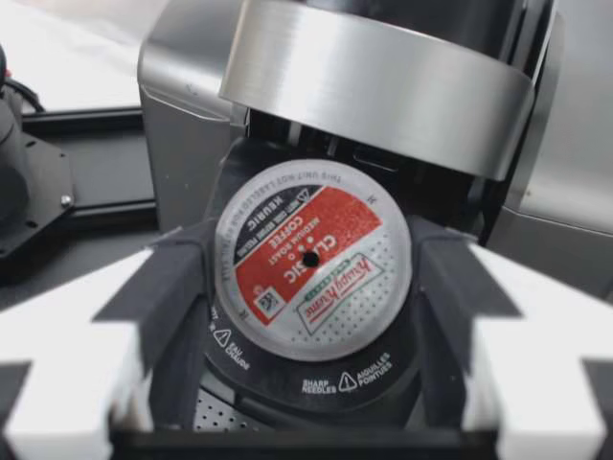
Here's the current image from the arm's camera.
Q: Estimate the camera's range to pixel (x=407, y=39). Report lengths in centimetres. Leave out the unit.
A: 16.0
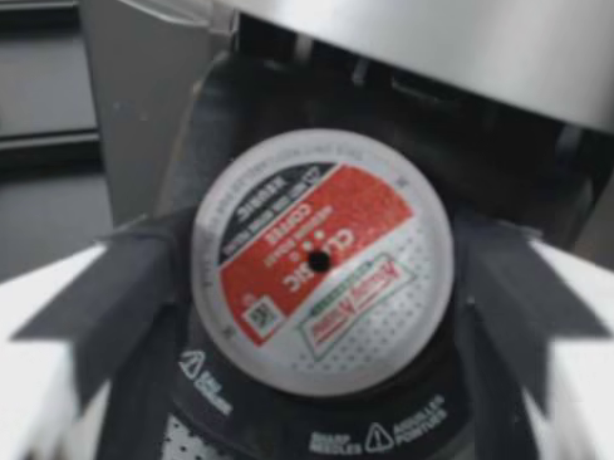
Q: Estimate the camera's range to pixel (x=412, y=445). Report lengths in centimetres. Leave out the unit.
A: 17.5
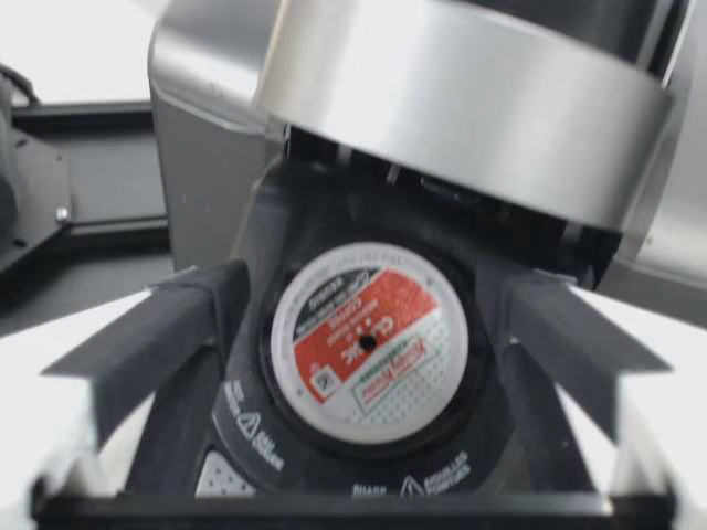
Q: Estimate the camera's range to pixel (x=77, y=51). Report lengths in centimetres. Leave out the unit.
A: 77.7
